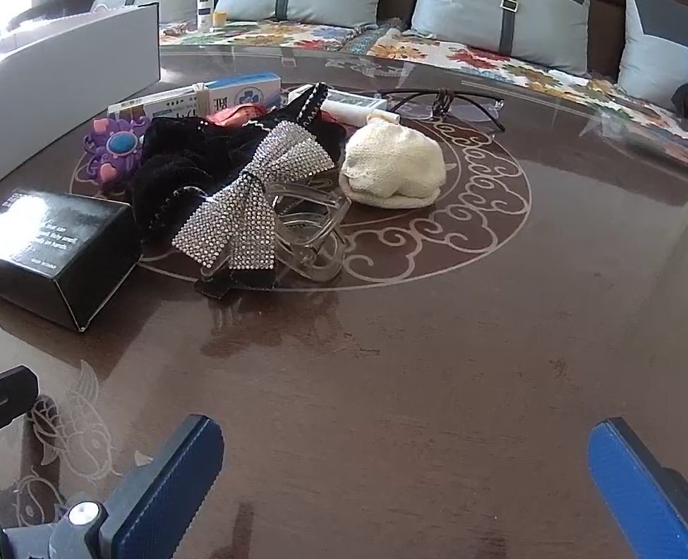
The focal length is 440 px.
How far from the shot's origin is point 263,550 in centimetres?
11.6

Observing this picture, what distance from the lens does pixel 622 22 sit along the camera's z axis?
1048mm

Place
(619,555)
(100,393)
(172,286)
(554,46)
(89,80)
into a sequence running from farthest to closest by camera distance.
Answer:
1. (554,46)
2. (89,80)
3. (172,286)
4. (100,393)
5. (619,555)

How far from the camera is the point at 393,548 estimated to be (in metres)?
0.119

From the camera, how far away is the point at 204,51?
59.0cm

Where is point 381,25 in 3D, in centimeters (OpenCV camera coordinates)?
(9.2, -78.9, 118.1)

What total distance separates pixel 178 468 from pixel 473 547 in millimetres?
96

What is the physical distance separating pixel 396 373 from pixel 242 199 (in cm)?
9.6

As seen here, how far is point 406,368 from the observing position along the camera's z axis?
0.572 feet

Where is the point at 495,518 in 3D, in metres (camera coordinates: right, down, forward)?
(0.049, 0.082, 0.126)

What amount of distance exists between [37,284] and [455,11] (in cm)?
128.9

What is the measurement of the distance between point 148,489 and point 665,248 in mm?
347

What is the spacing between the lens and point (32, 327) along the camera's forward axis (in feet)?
0.575

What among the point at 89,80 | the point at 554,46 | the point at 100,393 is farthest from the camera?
the point at 554,46

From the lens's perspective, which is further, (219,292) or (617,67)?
(617,67)

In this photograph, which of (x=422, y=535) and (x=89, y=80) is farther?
(x=89, y=80)

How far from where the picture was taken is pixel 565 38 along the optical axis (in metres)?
1.045

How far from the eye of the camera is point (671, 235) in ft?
0.916

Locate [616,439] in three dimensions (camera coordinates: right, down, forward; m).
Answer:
(0.066, 0.040, 0.086)

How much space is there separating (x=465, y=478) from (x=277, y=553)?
2.75 inches

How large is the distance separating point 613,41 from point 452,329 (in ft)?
4.833

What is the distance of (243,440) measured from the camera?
14.7cm

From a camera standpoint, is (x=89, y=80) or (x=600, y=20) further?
(x=600, y=20)
